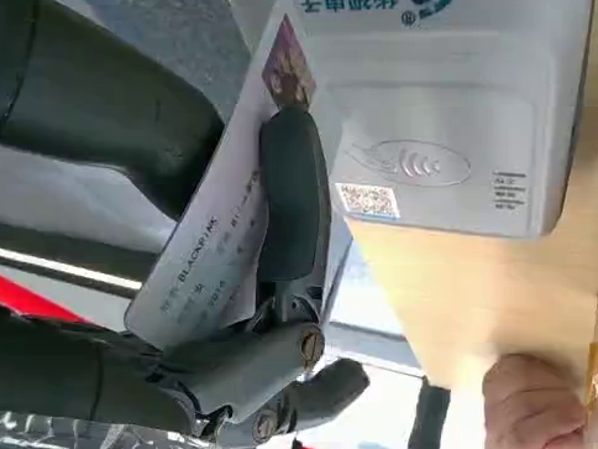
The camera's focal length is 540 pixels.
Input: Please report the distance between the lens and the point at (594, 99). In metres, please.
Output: 0.168
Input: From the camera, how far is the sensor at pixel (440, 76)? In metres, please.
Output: 0.135
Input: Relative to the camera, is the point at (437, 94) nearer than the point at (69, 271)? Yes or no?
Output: Yes.
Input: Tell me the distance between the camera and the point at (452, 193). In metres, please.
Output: 0.181
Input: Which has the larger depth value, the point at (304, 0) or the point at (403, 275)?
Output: point at (403, 275)
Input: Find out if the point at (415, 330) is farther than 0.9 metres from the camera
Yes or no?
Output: No.
